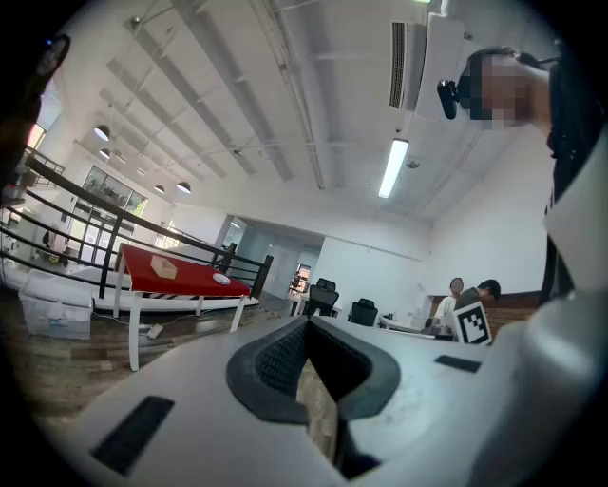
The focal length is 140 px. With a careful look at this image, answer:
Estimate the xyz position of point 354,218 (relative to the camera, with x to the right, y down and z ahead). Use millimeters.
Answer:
(1182, -640, 3428)

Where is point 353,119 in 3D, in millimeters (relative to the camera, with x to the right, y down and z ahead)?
(778, -2085, 1881)

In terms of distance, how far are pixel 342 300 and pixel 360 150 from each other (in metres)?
3.11

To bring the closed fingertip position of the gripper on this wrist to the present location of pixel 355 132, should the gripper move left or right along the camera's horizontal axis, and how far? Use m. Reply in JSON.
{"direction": "right", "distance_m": 0.859}

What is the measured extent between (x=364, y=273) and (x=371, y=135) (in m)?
2.76

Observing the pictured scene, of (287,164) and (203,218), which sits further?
(203,218)

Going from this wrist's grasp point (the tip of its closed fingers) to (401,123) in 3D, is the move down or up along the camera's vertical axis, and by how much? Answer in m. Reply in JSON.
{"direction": "up", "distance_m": 1.936}

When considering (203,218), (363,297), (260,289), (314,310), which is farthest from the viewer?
(203,218)

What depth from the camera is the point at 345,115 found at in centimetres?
186.7

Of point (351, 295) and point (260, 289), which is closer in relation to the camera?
point (351, 295)

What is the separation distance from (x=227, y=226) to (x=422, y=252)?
20.140 feet

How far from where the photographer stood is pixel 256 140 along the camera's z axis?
3.17 metres

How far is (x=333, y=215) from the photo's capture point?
3569mm

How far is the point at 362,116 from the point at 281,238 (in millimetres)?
5007

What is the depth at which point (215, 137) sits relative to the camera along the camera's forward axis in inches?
126.17

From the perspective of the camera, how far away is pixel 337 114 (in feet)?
6.20

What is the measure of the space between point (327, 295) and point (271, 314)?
5.239 ft

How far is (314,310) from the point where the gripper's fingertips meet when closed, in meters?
2.60

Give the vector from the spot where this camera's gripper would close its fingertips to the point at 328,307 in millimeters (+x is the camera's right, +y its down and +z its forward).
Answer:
(359, 1067, 2265)

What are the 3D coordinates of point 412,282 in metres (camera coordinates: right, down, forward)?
(2.349, 0.870, 2.712)

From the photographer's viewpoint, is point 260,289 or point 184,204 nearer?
point 260,289

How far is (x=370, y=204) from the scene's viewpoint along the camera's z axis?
3.44 m

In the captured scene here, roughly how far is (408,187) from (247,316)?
4314mm

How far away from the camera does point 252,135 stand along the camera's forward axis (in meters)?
3.01

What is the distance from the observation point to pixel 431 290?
2.29 metres

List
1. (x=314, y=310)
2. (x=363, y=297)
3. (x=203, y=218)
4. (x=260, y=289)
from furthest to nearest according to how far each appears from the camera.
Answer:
1. (x=203, y=218)
2. (x=260, y=289)
3. (x=363, y=297)
4. (x=314, y=310)

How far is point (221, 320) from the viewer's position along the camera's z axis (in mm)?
1929
